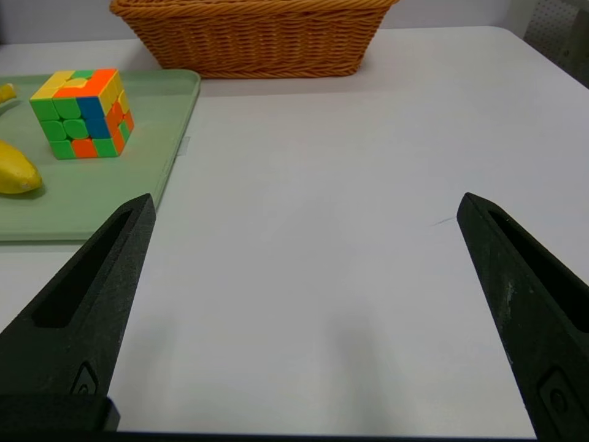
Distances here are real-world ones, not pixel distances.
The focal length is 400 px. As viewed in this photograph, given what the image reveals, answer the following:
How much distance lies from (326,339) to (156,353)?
0.09 meters

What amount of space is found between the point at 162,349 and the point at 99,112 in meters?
0.20

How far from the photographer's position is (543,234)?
10.33 inches

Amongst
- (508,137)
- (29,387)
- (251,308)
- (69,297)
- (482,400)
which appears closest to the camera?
(29,387)

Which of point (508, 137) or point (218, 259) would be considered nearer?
point (218, 259)

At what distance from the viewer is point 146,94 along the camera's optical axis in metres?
0.42

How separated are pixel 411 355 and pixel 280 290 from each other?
0.251 ft

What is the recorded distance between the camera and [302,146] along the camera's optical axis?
34.4cm

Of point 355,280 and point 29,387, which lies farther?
point 355,280

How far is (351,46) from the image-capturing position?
0.42 m

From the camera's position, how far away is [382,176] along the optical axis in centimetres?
31.0

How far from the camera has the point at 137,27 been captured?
0.40m

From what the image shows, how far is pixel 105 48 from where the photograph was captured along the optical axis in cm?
54.7

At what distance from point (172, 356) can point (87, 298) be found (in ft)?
0.43

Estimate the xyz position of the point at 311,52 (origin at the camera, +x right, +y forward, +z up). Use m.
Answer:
(0.018, 0.429, 0.181)

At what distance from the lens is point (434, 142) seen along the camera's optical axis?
0.35 metres

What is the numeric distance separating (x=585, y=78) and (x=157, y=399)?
1138 mm

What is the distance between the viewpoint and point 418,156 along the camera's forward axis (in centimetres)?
32.9

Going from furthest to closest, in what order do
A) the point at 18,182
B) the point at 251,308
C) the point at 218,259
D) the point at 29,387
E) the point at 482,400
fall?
the point at 18,182, the point at 218,259, the point at 251,308, the point at 482,400, the point at 29,387

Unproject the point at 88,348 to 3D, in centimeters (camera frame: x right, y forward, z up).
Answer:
(-3.9, 7.3, -2.4)

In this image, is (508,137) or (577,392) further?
(508,137)

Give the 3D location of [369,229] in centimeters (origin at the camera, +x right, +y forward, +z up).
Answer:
(4.8, 26.5, -0.6)

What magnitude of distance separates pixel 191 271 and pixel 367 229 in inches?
4.57
